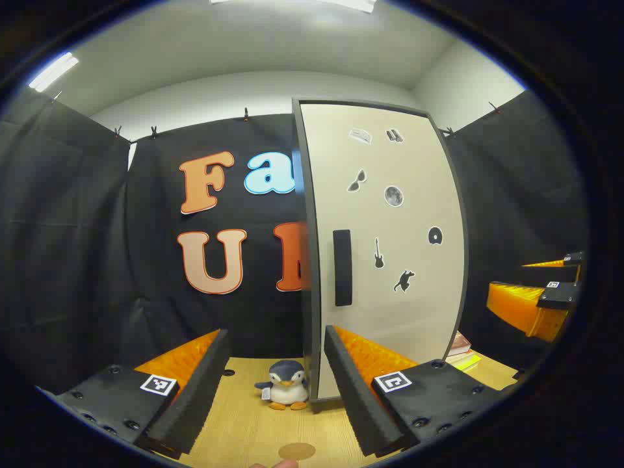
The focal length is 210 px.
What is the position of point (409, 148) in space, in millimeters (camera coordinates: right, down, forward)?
(256, -239, 445)

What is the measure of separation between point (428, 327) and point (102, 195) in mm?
1280

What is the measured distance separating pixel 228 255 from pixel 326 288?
559 millimetres

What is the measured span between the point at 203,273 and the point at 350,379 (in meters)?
0.85

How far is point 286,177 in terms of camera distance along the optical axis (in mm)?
901

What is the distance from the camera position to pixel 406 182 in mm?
433

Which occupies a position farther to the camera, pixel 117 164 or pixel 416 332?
pixel 117 164

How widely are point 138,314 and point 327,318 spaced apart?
881 mm

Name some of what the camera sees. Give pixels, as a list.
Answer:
- table (249, 422)

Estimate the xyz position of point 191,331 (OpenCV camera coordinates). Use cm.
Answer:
(-54.4, 52.9, 75.6)

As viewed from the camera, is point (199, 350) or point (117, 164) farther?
point (117, 164)

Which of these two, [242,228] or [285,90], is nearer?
[242,228]

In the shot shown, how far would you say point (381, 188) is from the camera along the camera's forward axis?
419 mm

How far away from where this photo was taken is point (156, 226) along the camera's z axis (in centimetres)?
76.1

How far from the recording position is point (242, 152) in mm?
883

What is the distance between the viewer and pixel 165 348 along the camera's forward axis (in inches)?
27.16

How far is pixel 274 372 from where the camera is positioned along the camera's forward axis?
0.42 metres

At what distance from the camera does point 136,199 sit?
70.2 cm
